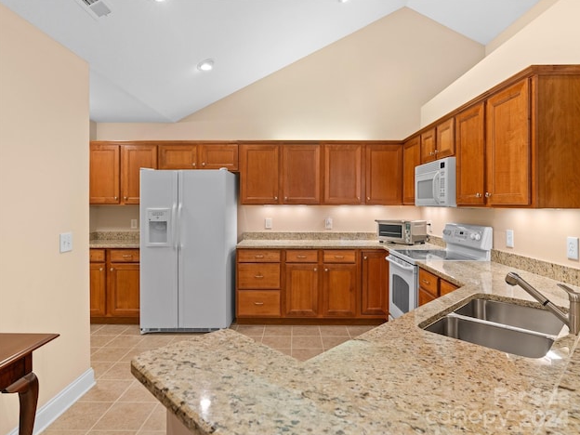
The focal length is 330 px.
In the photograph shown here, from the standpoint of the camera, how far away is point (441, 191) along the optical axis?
2894 mm

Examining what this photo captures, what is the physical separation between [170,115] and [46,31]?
83.9 inches

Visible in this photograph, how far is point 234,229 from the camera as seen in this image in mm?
3988

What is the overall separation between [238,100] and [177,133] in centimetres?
91

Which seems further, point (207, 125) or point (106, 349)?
point (207, 125)

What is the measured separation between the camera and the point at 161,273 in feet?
11.7

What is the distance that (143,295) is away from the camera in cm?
358

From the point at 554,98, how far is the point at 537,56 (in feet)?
2.40

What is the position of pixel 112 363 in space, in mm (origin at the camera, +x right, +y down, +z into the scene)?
(-1561, 1291, 2906)

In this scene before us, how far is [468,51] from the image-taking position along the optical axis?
4192 millimetres

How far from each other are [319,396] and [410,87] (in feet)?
14.7

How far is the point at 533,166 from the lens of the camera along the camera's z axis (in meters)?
1.88

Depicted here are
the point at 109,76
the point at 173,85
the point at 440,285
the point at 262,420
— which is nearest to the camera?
the point at 262,420

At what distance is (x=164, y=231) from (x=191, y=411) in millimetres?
3238

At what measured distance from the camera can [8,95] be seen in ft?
5.81

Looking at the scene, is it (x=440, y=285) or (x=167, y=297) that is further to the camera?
(x=167, y=297)

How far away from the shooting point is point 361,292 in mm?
3775

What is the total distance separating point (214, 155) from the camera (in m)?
4.09

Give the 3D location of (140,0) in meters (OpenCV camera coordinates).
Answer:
(-0.99, -1.43, 2.19)

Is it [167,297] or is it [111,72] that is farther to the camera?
[167,297]

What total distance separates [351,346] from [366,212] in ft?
11.6

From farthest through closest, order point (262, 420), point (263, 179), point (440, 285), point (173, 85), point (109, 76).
1. point (263, 179)
2. point (173, 85)
3. point (109, 76)
4. point (440, 285)
5. point (262, 420)

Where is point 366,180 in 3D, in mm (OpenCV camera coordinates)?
(948, -452, 4057)
